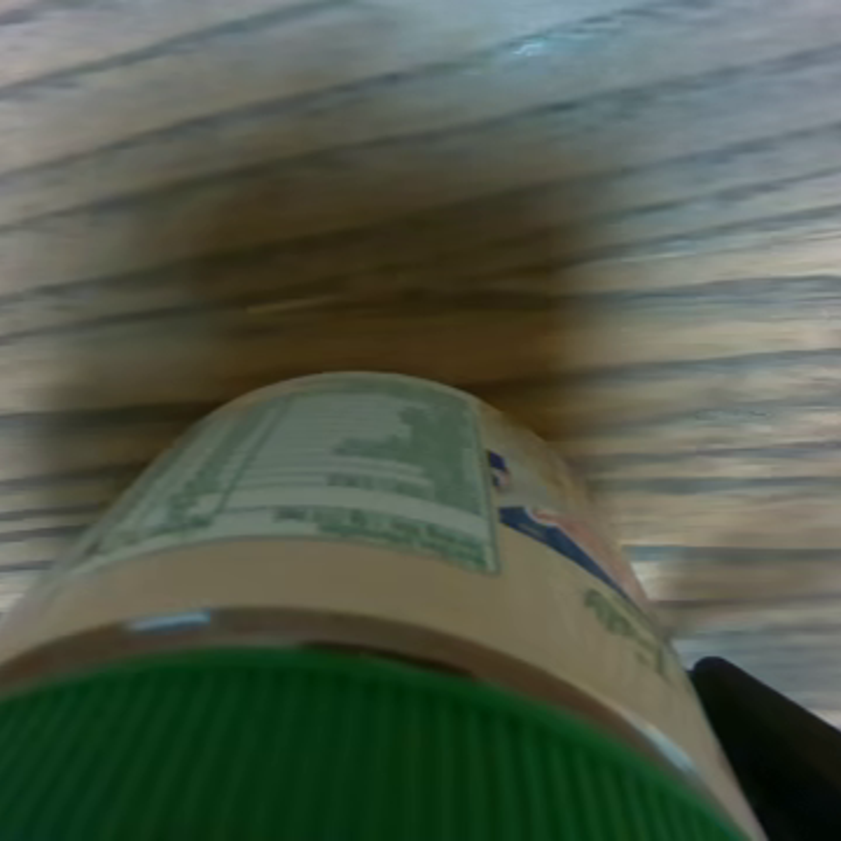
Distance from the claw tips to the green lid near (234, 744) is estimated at 5.1 cm.
